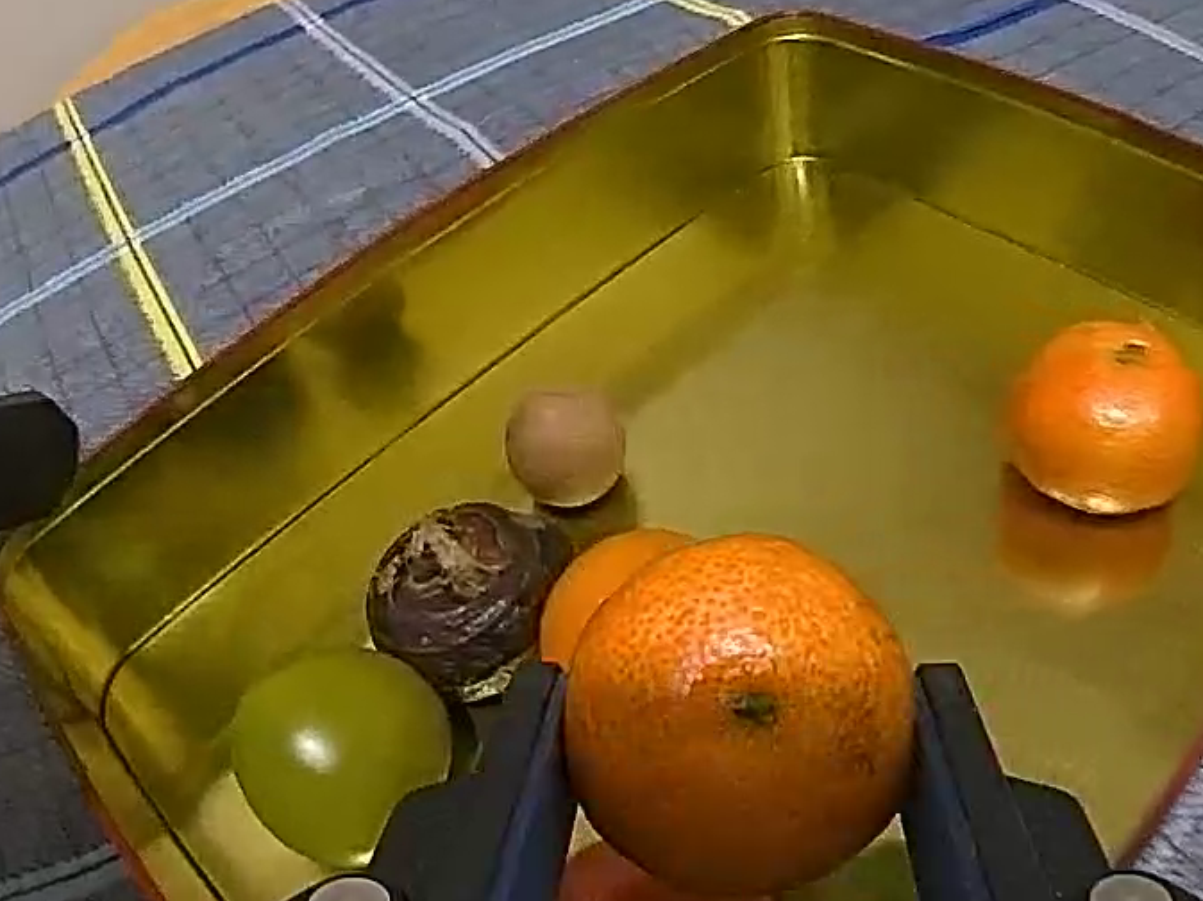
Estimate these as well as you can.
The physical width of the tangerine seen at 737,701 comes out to 35 millimeters.
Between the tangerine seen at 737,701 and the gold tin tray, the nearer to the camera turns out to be the tangerine.
